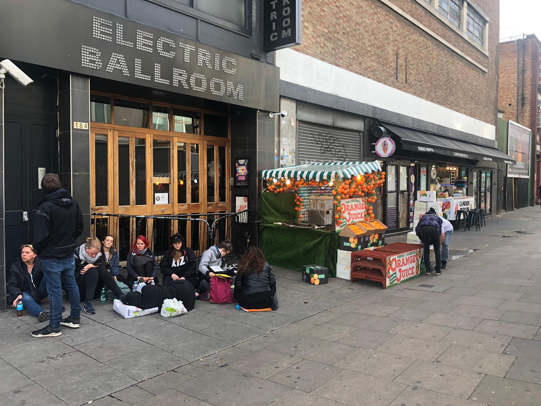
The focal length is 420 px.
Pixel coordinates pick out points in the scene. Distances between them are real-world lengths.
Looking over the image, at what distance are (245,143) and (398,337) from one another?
6.62m

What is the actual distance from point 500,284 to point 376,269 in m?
2.40

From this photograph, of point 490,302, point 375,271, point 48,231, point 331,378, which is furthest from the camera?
point 375,271

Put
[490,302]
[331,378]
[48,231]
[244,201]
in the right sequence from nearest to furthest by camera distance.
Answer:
[331,378] < [48,231] < [490,302] < [244,201]

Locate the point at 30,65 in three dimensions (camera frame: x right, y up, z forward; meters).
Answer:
(-3.77, 2.16, 6.66)

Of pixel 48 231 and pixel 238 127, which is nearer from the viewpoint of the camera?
pixel 48 231

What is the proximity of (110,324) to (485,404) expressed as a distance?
15.3 feet

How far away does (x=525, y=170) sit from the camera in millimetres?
32688

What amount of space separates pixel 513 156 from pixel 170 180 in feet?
89.7

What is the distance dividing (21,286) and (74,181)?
1.84 m

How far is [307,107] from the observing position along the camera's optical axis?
475 inches

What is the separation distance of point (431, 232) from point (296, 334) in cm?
475

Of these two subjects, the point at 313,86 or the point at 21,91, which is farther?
the point at 313,86

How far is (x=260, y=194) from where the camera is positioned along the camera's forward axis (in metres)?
10.6

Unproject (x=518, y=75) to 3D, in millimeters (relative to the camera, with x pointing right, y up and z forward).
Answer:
(20412, 10463, 34844)

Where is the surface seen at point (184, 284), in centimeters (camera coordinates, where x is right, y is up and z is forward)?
(-137, -129, 673)

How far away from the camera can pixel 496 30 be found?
24.8 meters

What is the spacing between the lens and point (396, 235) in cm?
1595

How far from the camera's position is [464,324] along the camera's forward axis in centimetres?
589

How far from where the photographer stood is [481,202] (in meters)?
24.1

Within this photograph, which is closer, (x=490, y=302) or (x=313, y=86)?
(x=490, y=302)

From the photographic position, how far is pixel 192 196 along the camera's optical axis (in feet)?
33.7

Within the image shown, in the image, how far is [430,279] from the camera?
8867 millimetres
